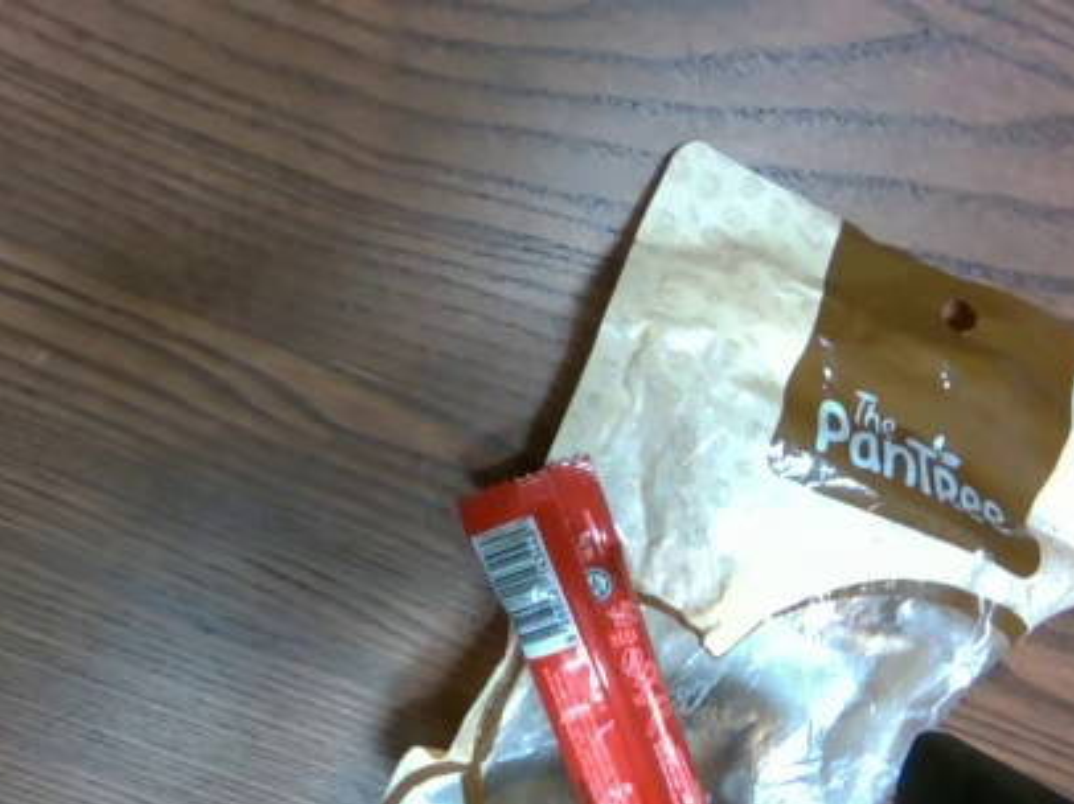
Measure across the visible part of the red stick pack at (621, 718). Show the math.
Physical size ≈ 2.7 cm
Opposite edges: (562, 742), (668, 701)
Size in pixels = √((668 − 562)² + (742 − 701)²) = 114 px
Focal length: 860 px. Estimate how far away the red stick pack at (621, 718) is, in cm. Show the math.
Distance from the camera = focal length × physical size ÷ size in pixels = 860 × 2.7 ÷ 114 = 20.4 cm
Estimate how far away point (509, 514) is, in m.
0.203
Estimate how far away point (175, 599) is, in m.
0.228
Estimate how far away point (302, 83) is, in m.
0.191
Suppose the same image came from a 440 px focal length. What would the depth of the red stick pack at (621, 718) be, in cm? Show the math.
Distance from the camera = focal length × physical size ÷ size in pixels = 440 × 2.7 ÷ 114 = 10.4 cm
